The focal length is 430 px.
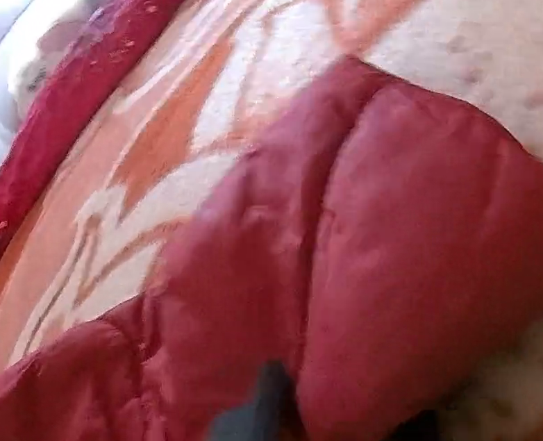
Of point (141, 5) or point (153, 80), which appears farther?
point (141, 5)

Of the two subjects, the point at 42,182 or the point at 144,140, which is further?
the point at 42,182

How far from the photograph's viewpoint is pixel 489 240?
0.235 ft

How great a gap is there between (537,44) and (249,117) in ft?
0.546

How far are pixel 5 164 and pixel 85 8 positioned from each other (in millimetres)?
684

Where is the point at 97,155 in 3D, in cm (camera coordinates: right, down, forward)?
(-22.5, -8.6, 51.6)

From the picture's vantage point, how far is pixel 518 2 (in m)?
0.117

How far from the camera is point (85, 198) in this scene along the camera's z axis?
0.447 meters

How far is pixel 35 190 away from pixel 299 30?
69.5cm

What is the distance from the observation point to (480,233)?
0.238ft

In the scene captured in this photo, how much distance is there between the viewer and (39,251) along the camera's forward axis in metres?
0.494

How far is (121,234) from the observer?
312 millimetres

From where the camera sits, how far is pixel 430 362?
77mm

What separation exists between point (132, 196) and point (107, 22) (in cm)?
61.9

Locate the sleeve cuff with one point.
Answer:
[423, 239]

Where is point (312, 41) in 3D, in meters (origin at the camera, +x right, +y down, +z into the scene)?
(0.021, -0.102, 0.228)

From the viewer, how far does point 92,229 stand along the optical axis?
371 mm

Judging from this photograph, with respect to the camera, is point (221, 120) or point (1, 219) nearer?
point (221, 120)
